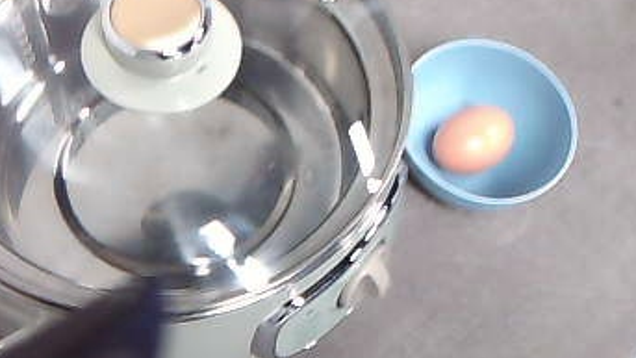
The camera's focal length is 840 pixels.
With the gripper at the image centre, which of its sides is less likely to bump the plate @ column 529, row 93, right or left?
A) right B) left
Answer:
B
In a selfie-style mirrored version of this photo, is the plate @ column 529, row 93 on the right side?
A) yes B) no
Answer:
B
